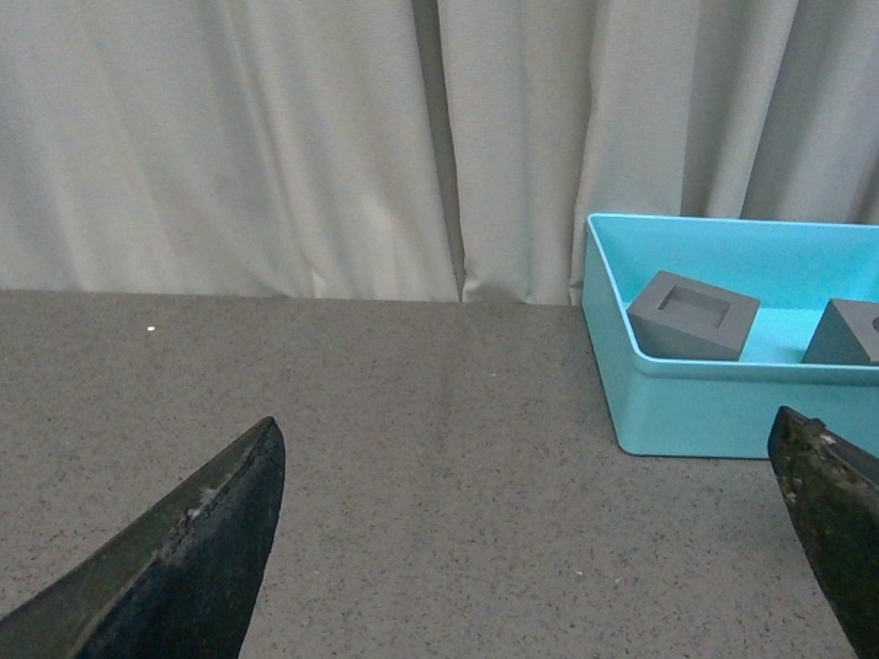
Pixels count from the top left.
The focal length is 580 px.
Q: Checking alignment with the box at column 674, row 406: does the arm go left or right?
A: Looks like right.
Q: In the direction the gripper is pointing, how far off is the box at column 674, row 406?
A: 251 millimetres.
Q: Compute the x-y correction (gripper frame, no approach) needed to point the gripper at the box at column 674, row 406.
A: It's 140 millimetres to the right and 191 millimetres down.
